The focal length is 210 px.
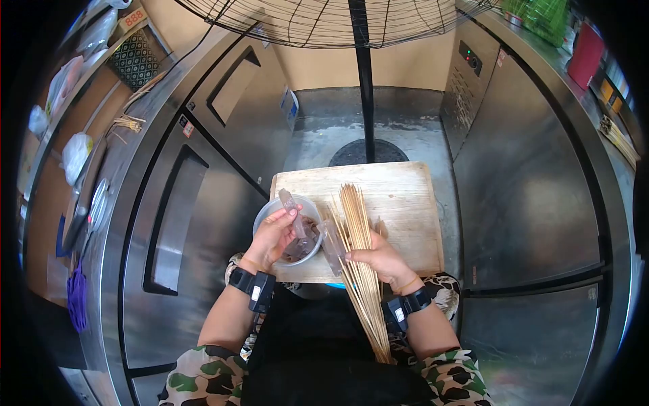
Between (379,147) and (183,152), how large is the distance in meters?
0.907

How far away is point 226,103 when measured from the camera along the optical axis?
0.463 metres

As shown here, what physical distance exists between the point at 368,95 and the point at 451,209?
702 millimetres

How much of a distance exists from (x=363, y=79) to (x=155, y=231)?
2.041 ft

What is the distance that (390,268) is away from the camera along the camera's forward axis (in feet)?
1.097

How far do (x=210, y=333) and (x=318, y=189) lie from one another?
472 mm

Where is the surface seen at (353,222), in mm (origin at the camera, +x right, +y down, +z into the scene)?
(39, 27, 400)

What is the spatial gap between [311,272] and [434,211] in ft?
1.243

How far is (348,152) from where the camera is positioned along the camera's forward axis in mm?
1056

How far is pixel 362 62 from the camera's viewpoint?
44.6 centimetres

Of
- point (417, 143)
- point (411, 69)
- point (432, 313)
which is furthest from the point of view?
point (417, 143)

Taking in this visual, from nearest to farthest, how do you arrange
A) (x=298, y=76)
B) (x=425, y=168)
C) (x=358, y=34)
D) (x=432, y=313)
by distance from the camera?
(x=432, y=313), (x=358, y=34), (x=425, y=168), (x=298, y=76)

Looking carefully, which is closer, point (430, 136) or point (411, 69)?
point (411, 69)

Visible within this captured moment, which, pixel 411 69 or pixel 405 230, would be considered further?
pixel 411 69

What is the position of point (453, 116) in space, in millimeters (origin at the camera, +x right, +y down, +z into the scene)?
(574, -433, 801)

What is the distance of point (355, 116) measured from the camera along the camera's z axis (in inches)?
42.76

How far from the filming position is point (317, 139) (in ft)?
3.883

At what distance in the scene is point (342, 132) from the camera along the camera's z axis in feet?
3.776

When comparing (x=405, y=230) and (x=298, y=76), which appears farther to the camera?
(x=298, y=76)

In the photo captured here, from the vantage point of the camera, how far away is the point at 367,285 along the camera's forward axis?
37.0cm

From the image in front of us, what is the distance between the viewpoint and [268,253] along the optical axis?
36.0 cm

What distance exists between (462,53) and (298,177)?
33.02 inches

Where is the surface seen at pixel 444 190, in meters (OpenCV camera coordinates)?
(0.571, -0.088, 0.960)
